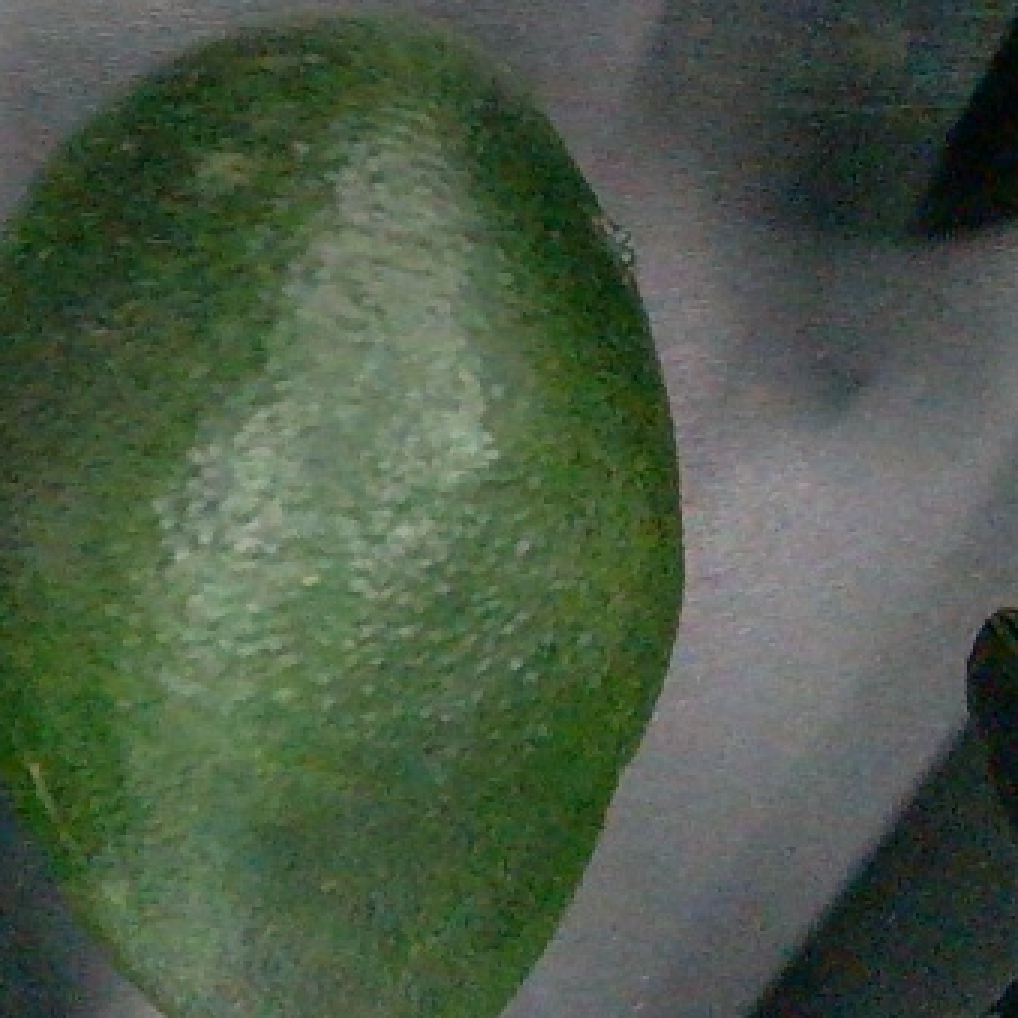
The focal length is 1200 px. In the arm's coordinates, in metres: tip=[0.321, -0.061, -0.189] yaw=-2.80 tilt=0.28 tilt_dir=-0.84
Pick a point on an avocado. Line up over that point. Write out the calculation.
Avocado: pixel (307, 469)
Where the gripper would land: (472, 646)
Offset right in the picture ≈ -0.011 m
Offset up in the picture ≈ 0.024 m
Picture right, in the arm's axes = (cos(yaw), sin(yaw)) = (cos(-2.80), sin(-2.80)) = (-0.942, -0.335)
Picture up, in the arm's axes = (-sin(yaw), cos(yaw)) = (0.335, -0.942)
Move = offset right * picture right + offset up * picture up = -0.011 * (-0.942, -0.335) + 0.024 * (0.335, -0.942) = (0.018, -0.019) m
Target = tip + move = (0.321, -0.061) + (0.018, -0.019) = (0.339, -0.080) m
Length of the move = sqrt(0.018^2 + (-0.019)^2) = 0.026 m
Lined up before moving (within 0.02 m)? 0.026 >= 0.02, so no
